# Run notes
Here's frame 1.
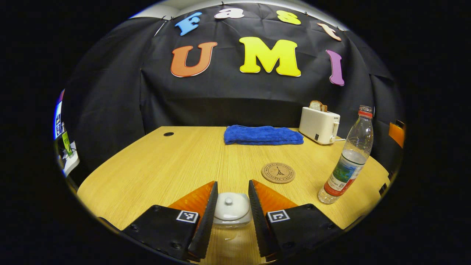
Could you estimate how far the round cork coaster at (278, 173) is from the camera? About 259 millimetres.
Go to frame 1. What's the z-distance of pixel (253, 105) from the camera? About 589 millimetres.
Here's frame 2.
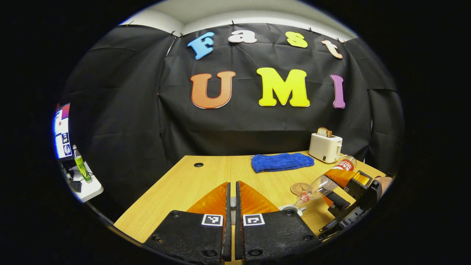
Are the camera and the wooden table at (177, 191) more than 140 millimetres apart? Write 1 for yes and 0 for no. 1
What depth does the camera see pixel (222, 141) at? About 721 millimetres.
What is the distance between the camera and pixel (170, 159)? About 751 millimetres.
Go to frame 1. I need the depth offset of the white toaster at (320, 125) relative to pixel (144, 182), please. About 201 millimetres.
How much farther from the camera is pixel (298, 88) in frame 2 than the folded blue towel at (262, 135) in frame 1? 158 millimetres.
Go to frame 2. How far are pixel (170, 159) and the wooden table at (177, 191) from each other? About 486 millimetres.
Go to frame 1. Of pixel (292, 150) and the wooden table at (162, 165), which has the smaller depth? The wooden table at (162, 165).
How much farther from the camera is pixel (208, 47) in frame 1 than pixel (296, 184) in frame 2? 136 millimetres.
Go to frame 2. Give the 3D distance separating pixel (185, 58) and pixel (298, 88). About 855 millimetres.
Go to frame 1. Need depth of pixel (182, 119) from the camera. About 642 millimetres.
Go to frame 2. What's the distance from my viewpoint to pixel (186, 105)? About 690 millimetres.
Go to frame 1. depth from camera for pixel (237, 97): About 578 millimetres.
